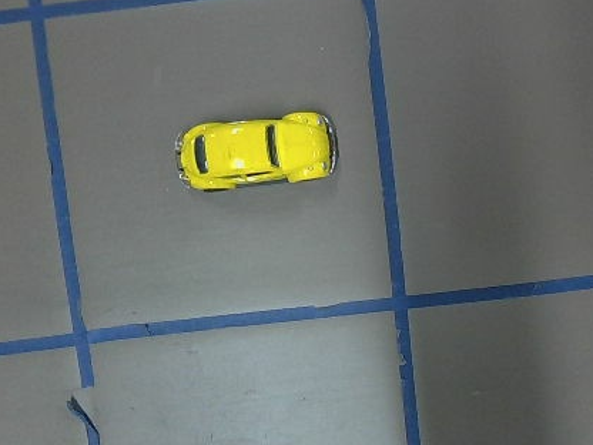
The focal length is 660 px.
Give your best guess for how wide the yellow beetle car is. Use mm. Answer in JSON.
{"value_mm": 44}
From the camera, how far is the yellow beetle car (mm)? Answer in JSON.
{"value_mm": 457}
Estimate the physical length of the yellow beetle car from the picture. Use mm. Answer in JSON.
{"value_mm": 114}
